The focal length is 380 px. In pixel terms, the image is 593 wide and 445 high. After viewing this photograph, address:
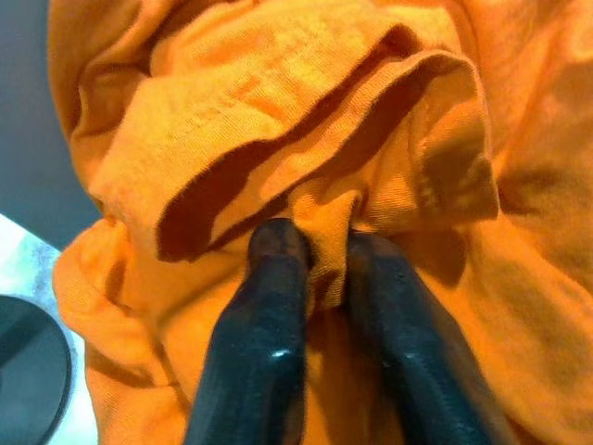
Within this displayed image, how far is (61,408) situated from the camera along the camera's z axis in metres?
0.62

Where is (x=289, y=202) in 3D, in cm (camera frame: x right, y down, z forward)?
(-0.3, -0.5, 9.2)

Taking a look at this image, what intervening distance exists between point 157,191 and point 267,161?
0.085ft

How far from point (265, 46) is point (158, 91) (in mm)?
29

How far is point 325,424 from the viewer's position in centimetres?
8.8

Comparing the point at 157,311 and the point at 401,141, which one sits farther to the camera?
the point at 157,311

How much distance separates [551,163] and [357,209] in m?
0.05

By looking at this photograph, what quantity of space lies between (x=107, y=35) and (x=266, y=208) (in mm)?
77

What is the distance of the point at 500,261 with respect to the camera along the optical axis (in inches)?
3.63

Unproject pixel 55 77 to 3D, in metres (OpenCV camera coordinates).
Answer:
(-0.081, -0.048, 0.122)

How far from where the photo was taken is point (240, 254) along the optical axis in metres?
0.10

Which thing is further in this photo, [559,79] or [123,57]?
[123,57]

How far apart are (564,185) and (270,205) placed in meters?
0.07

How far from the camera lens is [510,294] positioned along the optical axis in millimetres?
90

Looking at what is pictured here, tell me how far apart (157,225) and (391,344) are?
0.180ft

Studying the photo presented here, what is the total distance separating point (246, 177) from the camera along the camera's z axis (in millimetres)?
91

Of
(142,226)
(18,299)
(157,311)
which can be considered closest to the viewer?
(142,226)

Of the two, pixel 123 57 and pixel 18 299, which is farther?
pixel 18 299

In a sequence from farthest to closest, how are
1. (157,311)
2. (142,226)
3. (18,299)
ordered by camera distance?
(18,299) > (157,311) > (142,226)

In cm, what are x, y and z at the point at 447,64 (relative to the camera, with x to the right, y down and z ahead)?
(2.9, -3.1, 7.3)

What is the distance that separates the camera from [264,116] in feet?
0.27

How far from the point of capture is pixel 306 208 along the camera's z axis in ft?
0.30

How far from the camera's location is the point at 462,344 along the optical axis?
0.201 feet
